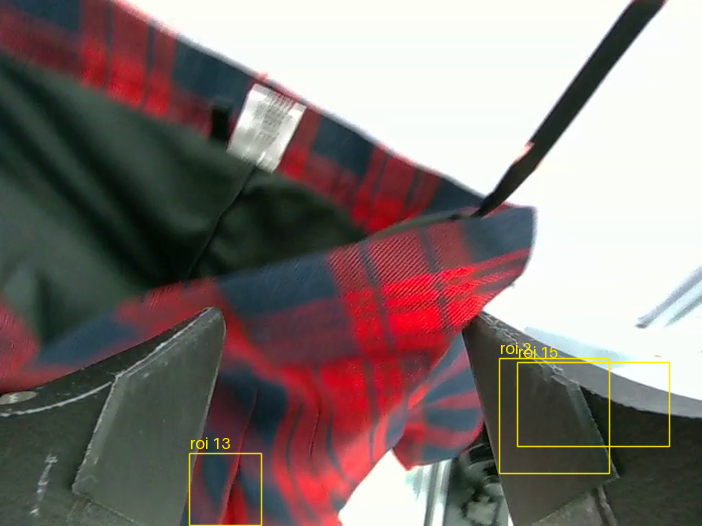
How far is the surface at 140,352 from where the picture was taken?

10.3 centimetres

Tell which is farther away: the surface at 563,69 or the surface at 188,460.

the surface at 563,69

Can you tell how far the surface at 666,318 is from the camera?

65.1 centimetres

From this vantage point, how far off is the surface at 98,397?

7.6 centimetres

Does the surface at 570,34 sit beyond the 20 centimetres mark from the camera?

yes

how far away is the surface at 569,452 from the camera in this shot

7.9 centimetres

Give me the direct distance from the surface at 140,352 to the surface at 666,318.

76.7 centimetres

